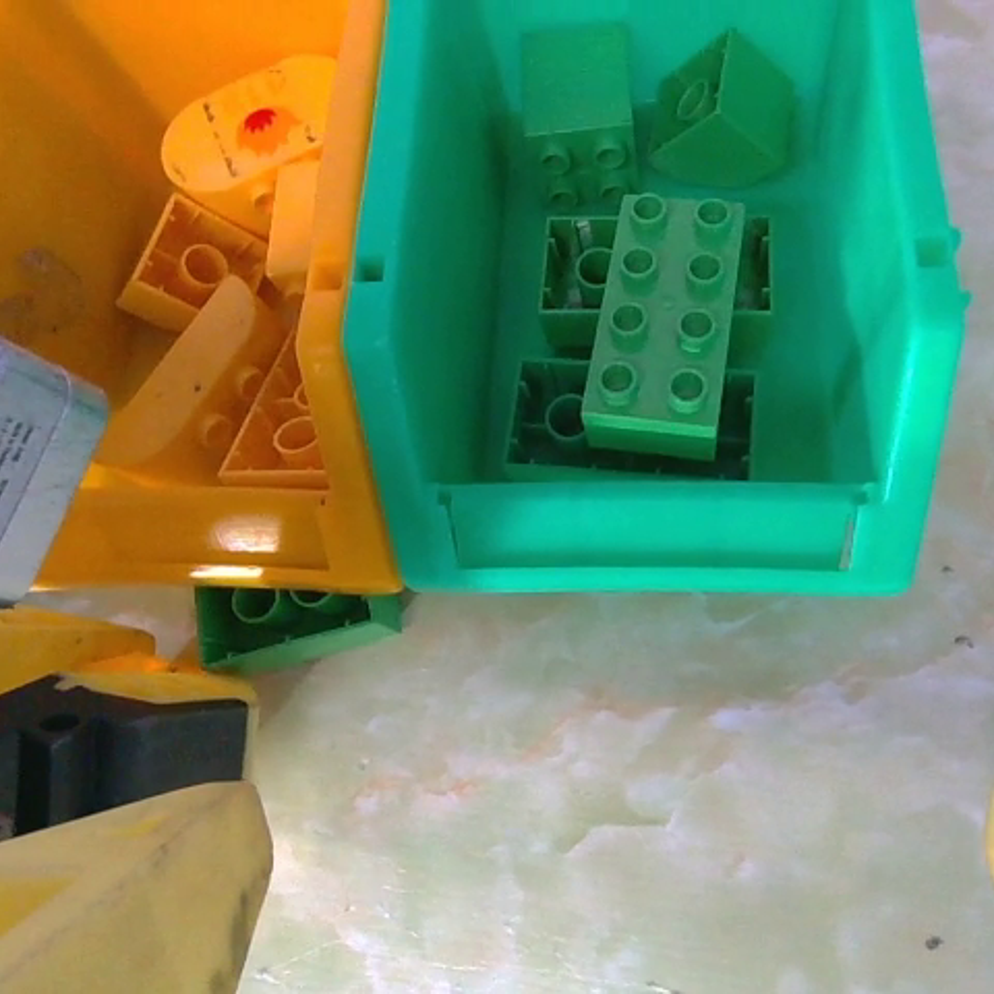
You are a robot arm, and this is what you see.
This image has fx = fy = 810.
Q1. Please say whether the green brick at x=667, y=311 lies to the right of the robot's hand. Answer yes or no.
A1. yes

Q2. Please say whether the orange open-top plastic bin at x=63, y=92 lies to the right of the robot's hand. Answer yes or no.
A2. no

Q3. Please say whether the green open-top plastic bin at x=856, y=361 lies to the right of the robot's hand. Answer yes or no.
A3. yes

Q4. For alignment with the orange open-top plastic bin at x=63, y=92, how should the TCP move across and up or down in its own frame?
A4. Go 16.2 centimetres to the left and 8.2 centimetres up.

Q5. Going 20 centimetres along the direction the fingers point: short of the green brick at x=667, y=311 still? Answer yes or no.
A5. no

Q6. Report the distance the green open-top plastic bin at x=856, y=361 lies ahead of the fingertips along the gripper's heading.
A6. About 12.0 centimetres, forward only.

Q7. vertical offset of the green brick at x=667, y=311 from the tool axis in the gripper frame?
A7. The TCP, moving up or down in the gripper's own frame to center on the green brick at x=667, y=311, needs to go 3.2 centimetres up.

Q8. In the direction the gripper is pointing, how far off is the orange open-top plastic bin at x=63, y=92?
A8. Close to 19.3 centimetres.

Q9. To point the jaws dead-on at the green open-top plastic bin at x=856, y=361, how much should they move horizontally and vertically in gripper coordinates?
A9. The in-plane displacement from the gripper axis to the green open-top plastic bin at x=856, y=361 amounts to 5.7 centimetres to the right and 2.1 centimetres up.

